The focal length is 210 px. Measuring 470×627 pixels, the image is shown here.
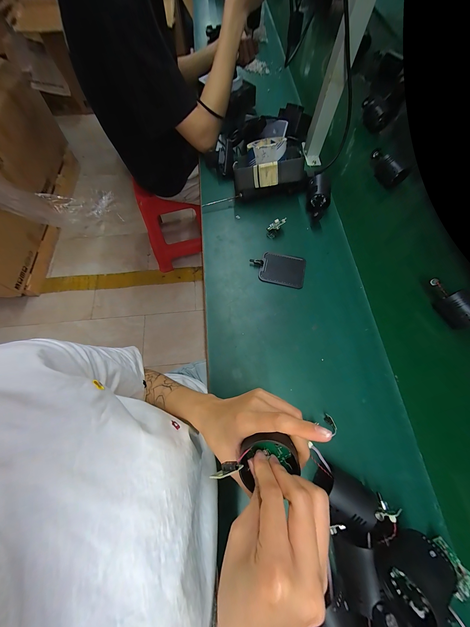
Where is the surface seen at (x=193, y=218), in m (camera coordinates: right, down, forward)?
(-0.294, -0.672, 1.498)

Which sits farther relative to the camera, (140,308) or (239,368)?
(140,308)

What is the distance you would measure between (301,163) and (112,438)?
59.2cm

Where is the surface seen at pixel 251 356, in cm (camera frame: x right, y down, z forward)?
(3.2, 8.3, 40.5)

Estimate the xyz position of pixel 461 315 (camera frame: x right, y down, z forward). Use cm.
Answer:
(44.8, 0.5, 41.7)

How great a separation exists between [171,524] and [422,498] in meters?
0.392

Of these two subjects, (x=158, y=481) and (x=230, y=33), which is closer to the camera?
(x=158, y=481)

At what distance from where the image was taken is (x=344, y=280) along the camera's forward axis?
476 mm

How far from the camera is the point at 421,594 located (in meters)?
0.227

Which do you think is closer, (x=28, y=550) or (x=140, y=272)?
(x=28, y=550)

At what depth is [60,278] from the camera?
1368 mm

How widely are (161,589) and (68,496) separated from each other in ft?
0.333

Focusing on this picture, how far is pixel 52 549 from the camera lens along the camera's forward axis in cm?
13.4

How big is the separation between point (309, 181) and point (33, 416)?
2.163ft

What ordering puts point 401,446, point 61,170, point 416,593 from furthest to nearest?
point 61,170
point 401,446
point 416,593

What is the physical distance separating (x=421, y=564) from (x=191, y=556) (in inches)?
10.61

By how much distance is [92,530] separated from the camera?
0.496ft

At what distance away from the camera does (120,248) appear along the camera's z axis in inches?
57.35

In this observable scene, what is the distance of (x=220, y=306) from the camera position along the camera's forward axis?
1.453ft

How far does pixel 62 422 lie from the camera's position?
0.546ft

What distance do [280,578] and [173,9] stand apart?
1.858 meters

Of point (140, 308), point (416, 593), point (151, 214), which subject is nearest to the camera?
point (416, 593)

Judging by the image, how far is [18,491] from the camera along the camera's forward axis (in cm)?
13.7
